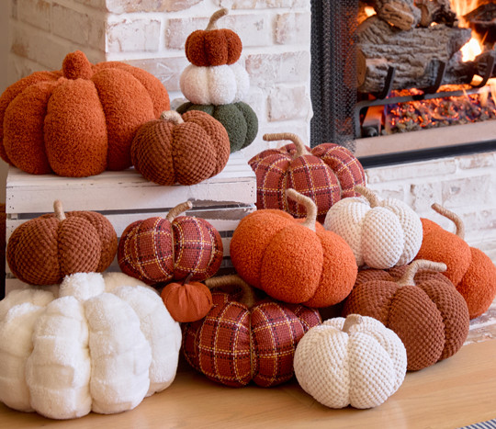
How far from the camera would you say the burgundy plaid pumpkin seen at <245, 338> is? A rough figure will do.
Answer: 6 ft
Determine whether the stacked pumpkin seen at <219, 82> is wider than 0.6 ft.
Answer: no
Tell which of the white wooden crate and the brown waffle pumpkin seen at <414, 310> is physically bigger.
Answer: the white wooden crate
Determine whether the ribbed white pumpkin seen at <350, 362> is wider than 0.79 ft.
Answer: no
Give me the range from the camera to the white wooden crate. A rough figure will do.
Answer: 6 ft
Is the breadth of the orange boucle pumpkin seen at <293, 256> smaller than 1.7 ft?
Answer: yes
